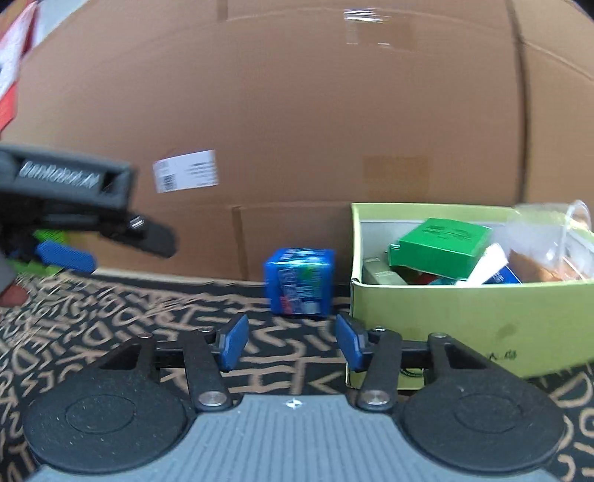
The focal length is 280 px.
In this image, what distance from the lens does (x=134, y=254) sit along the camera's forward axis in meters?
0.338

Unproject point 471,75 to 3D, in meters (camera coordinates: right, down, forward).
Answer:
(0.171, -0.172, 0.187)

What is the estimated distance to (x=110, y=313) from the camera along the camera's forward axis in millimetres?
234

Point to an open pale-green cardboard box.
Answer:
(464, 315)

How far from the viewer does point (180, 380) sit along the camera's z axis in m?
0.156

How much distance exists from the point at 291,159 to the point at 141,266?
25.3cm

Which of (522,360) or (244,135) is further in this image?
(244,135)

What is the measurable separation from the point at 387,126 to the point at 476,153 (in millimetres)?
96

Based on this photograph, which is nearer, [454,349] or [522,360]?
[454,349]

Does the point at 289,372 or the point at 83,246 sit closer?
the point at 289,372

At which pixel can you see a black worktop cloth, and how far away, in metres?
(111, 334), 0.204 metres

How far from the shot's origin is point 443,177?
23.6 centimetres

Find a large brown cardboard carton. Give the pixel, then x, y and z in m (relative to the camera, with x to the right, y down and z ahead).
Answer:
(297, 111), at (0.001, -0.132, 0.236)

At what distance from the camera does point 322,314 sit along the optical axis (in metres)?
0.231

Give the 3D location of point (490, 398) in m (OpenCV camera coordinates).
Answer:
(0.046, 0.035, 0.047)

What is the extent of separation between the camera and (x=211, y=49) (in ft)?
0.713

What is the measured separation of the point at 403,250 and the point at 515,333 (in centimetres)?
10.3

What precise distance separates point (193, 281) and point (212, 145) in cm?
15.3

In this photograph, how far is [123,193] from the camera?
0.115 m

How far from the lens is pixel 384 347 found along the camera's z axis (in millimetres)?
82
